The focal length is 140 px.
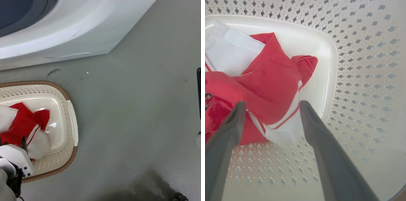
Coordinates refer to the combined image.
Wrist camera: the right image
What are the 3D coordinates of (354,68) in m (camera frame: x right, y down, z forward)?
(0.078, -0.052, 0.244)

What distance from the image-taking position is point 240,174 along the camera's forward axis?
14.9cm

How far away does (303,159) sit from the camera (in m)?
0.20

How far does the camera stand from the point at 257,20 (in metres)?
0.21

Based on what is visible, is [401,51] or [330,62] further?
[330,62]

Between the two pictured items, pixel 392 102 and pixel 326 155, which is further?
pixel 392 102

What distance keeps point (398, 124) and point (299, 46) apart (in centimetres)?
17.9

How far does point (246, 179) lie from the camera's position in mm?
144

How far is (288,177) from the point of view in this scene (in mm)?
166

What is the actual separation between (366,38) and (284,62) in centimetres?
12.0

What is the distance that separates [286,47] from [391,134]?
0.632 ft

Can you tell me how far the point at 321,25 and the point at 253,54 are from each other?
0.12 meters

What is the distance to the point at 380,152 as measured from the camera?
0.18 meters

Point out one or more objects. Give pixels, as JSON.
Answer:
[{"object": "clothes", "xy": [265, 83]}]

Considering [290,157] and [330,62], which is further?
[330,62]

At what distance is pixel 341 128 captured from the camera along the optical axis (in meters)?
0.25

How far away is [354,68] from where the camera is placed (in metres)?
0.24

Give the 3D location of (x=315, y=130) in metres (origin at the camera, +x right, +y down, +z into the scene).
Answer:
(0.006, 0.018, 0.085)
